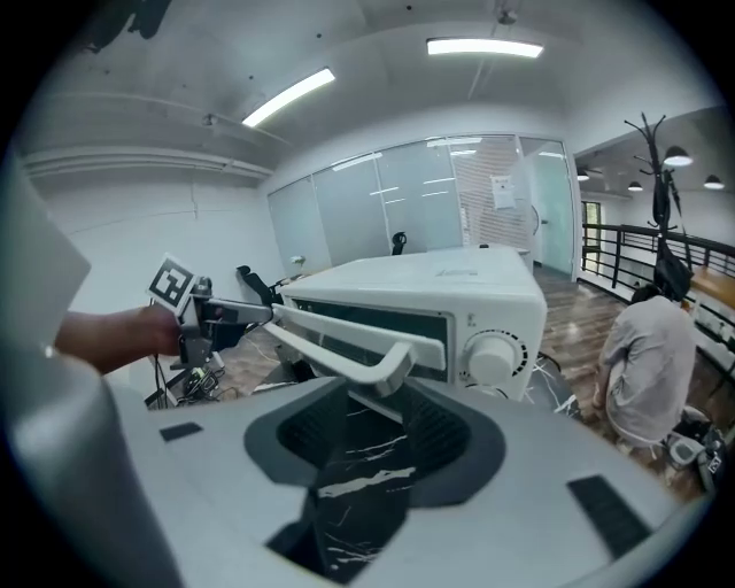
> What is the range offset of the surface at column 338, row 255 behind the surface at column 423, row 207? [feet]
~1.9 ft.
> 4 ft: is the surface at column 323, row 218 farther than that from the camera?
Yes.
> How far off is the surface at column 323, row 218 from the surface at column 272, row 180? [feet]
~4.7 ft.
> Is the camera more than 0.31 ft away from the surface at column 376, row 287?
Yes.
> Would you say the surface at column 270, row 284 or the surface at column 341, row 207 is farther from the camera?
The surface at column 270, row 284.
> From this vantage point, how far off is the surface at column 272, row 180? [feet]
~8.9 ft.
